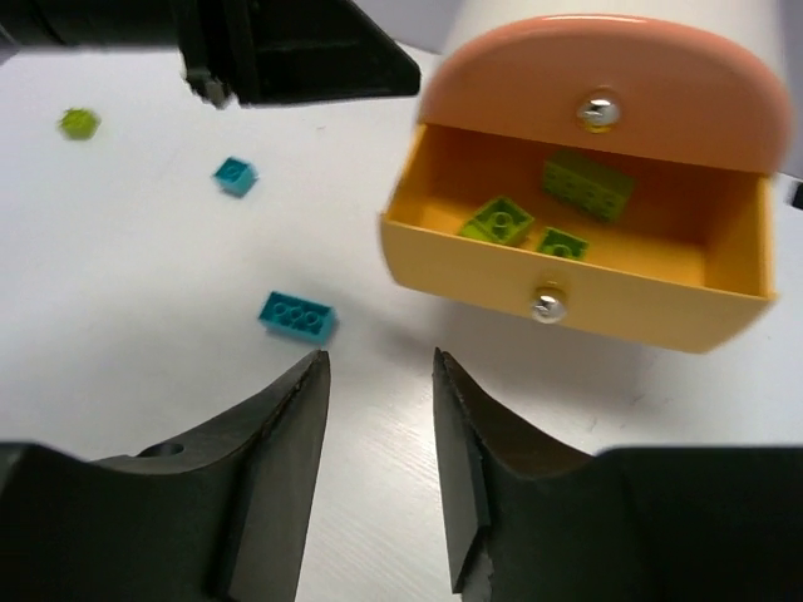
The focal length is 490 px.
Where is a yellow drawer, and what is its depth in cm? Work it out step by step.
Position in the image: (634, 285)
Endpoints: (386, 211), (772, 270)
Span in pixels = sqrt((772 - 386)^2 + (270 - 211)^2) = 390 px
Real span: about 21.5 cm
Depth = focal length * real span / span in pixels = 490 * 21.5 / 390 = 27.0 cm
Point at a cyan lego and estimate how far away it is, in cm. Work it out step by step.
Position in the image: (291, 316)
Endpoints: (263, 308), (332, 328)
Span in pixels = sqrt((332 - 263)^2 + (328 - 308)^2) = 72 px
Real span: about 6.9 cm
Depth = focal length * real span / span in pixels = 490 * 6.9 / 72 = 47.0 cm
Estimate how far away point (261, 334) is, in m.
0.47
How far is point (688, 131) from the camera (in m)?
0.27
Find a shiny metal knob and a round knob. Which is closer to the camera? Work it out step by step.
Shiny metal knob: at (597, 113), depth: about 26.7 cm
Round knob: at (550, 310), depth: about 29.6 cm
Depths: 26.7 < 29.6
Closer: shiny metal knob
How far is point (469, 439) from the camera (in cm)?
8.3
